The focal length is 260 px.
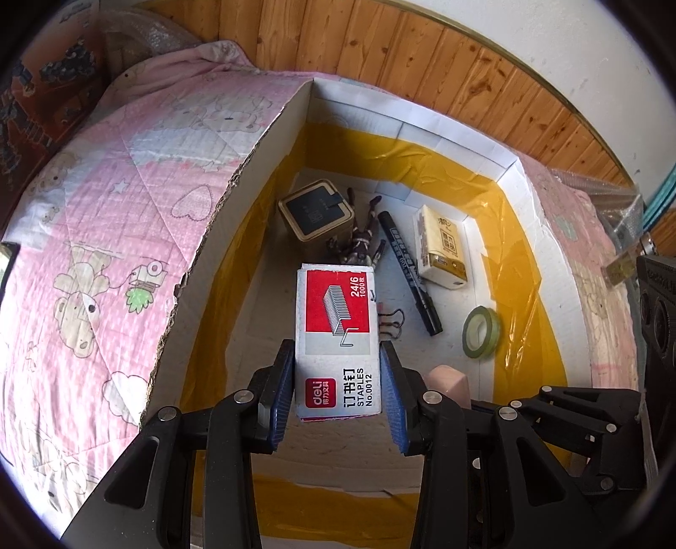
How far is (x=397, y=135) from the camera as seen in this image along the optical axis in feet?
0.718

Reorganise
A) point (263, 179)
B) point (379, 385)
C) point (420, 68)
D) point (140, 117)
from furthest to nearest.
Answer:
point (420, 68), point (140, 117), point (263, 179), point (379, 385)

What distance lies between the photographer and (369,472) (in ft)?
0.532

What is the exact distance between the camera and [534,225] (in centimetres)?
18.2

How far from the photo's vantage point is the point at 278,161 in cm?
16.9

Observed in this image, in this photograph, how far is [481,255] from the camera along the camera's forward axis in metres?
0.260

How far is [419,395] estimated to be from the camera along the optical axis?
0.263 feet

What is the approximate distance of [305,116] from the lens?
20.8 centimetres

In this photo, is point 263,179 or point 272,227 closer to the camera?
point 263,179

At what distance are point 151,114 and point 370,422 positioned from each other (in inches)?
21.58

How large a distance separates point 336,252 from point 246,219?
0.106 m

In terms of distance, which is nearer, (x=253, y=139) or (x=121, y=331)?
(x=121, y=331)

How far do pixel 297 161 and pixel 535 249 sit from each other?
0.238m

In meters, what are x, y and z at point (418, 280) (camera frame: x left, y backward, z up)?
(-0.078, -0.233, 0.000)

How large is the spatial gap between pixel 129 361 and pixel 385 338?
0.221 meters

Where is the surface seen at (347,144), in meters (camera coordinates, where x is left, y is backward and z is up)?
(-0.013, -0.236, 0.136)

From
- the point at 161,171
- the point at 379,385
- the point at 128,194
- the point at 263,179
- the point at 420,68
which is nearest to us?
the point at 379,385

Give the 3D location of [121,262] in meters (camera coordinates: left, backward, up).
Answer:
(0.210, -0.193, 0.017)

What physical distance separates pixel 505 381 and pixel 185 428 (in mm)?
233

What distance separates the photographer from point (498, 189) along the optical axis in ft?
0.768

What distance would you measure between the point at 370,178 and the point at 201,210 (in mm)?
185

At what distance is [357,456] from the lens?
0.548 ft

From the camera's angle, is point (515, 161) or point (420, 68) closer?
point (515, 161)
